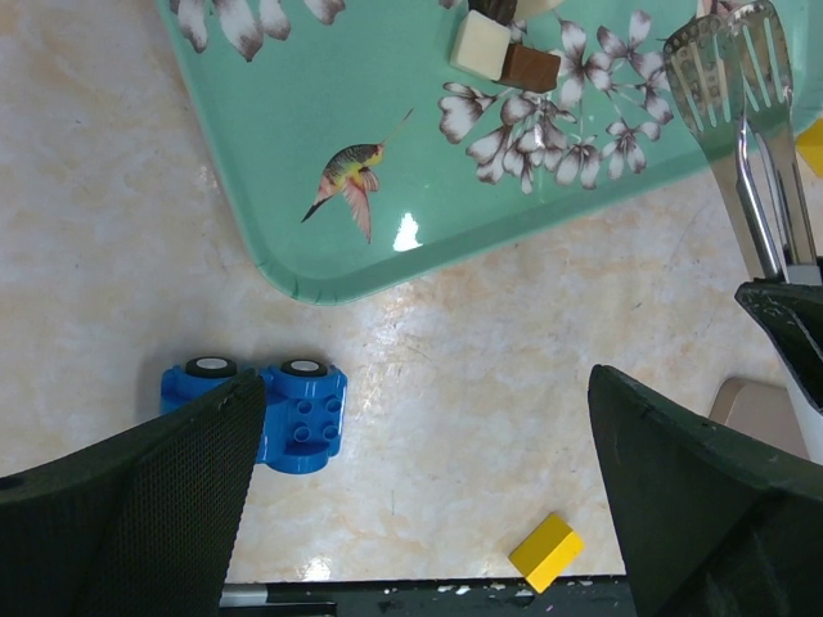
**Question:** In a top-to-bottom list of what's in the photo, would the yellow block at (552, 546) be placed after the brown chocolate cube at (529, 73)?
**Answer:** Yes.

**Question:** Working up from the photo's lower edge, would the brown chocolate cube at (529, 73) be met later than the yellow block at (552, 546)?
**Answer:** Yes.

